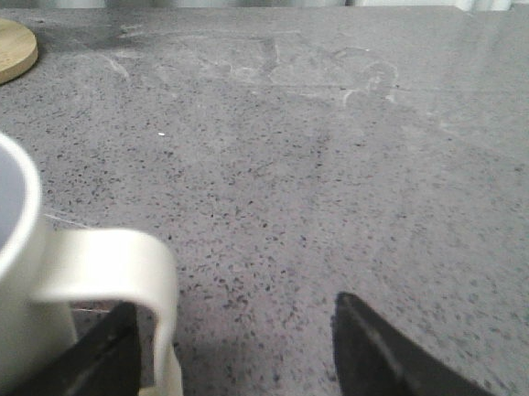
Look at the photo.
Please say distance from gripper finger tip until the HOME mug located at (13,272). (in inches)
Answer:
2.4 inches.
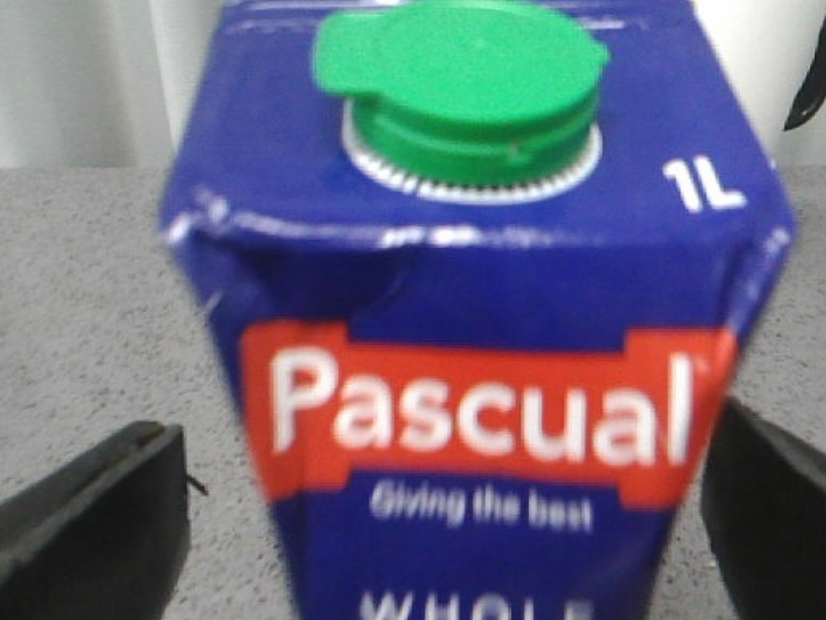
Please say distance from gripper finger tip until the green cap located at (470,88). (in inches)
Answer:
2.5 inches.
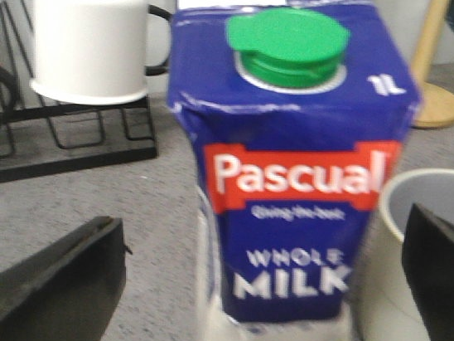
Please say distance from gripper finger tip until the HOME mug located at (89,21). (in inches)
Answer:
10.6 inches.
